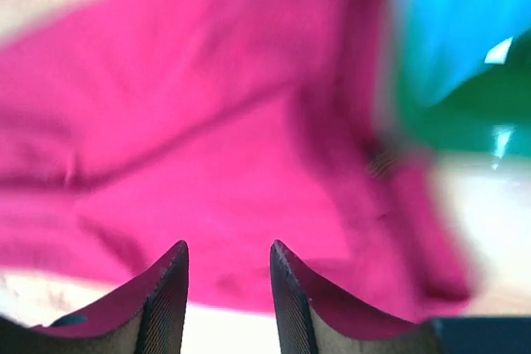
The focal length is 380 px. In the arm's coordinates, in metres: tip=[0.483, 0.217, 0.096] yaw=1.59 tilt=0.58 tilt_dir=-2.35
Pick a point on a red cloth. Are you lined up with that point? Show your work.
Red cloth: at (192, 108)
Going straight down, the gripper lands at: (284, 181)
Error right in the image ≈ -0.053 m
Error up in the image ≈ 0.036 m
Image right, in the arm's axes = (cos(yaw), sin(yaw)) = (cos(1.59), sin(1.59)) = (-0.019, 1.000)
Image up, in the arm's axes = (-sin(yaw), cos(yaw)) = (-1.000, -0.019)
Move = error right × image right + error up × image up = -0.053 × (-0.019, 1.000) + 0.036 × (-1.000, -0.019) = (-0.035, -0.054) m
Target = tip + move = (0.483, 0.217) + (-0.035, -0.054) = (0.448, 0.163) m
Length of the move = √((-0.035)² + (-0.054)²) = 0.064 m
Lined up (within 0.02 m)? 0.064 ≥ 0.02, so no
